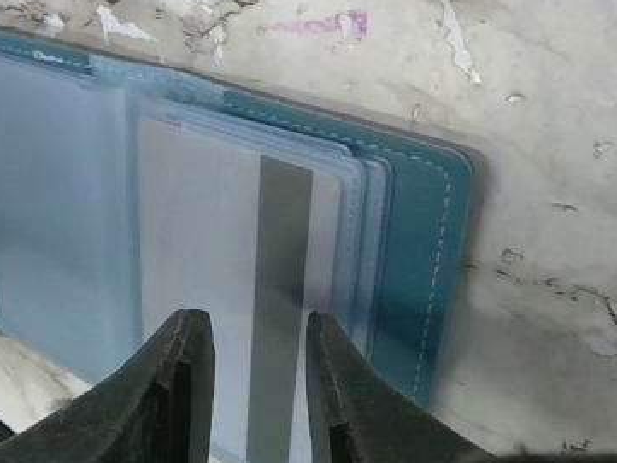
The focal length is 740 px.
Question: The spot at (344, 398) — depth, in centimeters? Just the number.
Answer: 9.7

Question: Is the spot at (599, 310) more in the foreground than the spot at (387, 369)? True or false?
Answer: True

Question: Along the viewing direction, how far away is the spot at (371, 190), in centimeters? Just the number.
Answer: 14.6

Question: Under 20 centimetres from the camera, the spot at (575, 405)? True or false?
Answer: True

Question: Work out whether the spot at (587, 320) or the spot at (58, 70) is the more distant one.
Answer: spot at (58, 70)

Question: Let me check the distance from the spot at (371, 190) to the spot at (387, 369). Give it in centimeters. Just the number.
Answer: 4.0

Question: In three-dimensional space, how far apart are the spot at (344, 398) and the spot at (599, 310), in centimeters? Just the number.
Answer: 6.3

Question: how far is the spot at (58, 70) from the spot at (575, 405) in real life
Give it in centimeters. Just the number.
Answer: 14.2

